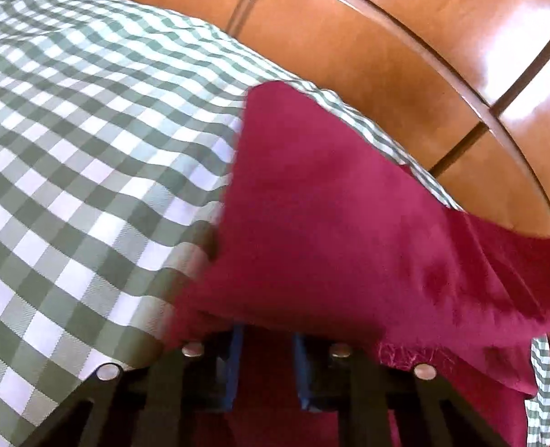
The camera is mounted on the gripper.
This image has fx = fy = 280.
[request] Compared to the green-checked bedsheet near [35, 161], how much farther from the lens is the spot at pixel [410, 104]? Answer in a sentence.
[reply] The spot at pixel [410, 104] sits 9.5 inches further back.
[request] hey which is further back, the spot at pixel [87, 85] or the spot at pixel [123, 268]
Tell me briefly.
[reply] The spot at pixel [87, 85], I'd say.
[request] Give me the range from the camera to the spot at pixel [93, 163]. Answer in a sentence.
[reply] I'd say 5.1 inches.
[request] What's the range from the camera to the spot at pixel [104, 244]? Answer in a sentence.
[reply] Its depth is about 4.4 inches.
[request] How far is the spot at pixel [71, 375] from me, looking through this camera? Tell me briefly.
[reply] 2.9 inches or so.
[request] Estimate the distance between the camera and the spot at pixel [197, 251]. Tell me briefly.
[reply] Approximately 4.9 inches.
